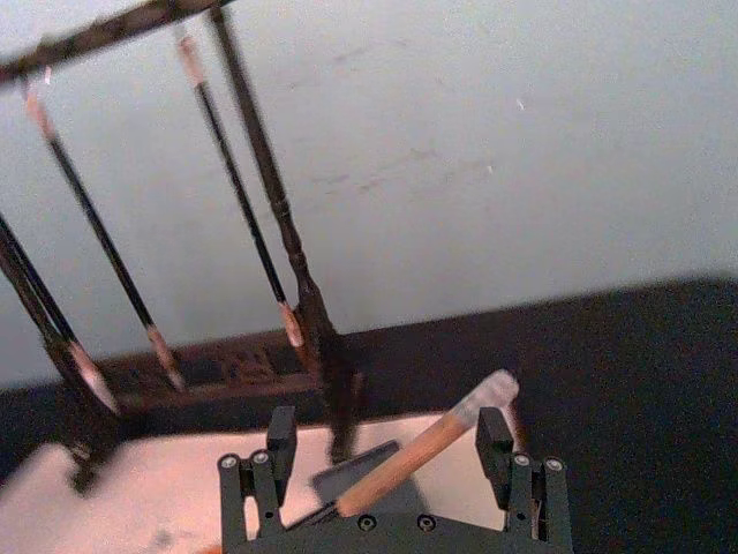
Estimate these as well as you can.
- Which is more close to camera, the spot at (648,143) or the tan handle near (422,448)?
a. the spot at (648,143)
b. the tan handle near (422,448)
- b
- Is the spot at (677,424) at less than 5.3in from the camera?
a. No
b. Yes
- a
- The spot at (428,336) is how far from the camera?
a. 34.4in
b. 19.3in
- b
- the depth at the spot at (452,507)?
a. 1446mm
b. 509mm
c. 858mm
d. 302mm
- d
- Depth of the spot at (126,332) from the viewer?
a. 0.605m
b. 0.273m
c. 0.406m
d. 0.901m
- a
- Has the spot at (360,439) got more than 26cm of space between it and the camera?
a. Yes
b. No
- a
